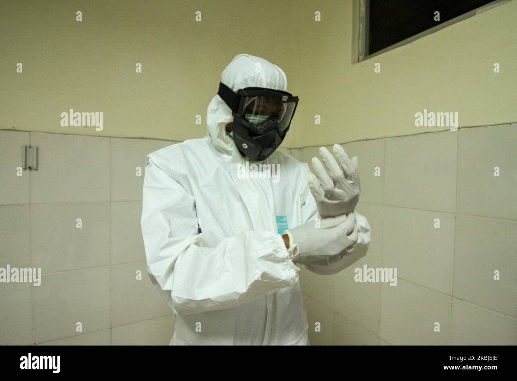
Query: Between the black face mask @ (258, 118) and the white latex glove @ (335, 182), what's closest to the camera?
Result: The white latex glove.
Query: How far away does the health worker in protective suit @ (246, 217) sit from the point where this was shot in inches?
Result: 41.0 in.
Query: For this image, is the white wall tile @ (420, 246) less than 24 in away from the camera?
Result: No.
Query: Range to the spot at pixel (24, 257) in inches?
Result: 53.0 in.
